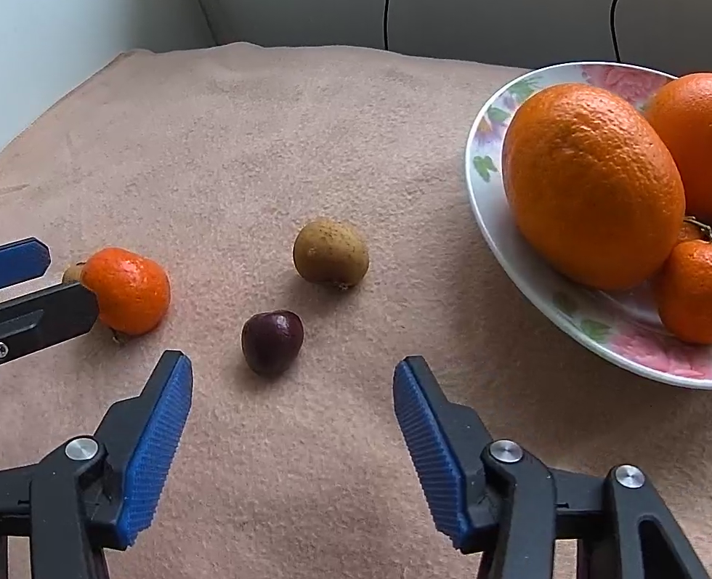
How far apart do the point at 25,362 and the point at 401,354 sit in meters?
0.182

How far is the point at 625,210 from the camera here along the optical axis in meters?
0.107

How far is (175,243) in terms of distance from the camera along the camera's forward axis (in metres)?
0.213

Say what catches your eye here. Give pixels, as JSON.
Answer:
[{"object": "small mandarin", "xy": [705, 290]}]

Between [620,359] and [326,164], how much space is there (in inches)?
6.68

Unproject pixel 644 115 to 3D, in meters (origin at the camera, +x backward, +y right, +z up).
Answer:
(-0.156, 0.131, 0.071)

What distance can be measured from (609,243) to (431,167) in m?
0.113

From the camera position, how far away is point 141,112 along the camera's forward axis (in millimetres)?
307

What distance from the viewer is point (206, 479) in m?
0.139

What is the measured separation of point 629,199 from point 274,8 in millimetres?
483

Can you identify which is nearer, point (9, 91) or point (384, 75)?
point (384, 75)

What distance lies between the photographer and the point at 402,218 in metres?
0.198

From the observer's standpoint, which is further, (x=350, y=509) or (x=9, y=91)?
(x=9, y=91)

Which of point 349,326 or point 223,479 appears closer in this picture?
point 223,479

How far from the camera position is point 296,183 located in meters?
0.223

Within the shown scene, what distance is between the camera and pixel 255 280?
19.2cm

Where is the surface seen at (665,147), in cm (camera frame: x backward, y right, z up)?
(-11.0, 9.8, 4.0)

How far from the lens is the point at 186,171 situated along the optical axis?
248 mm
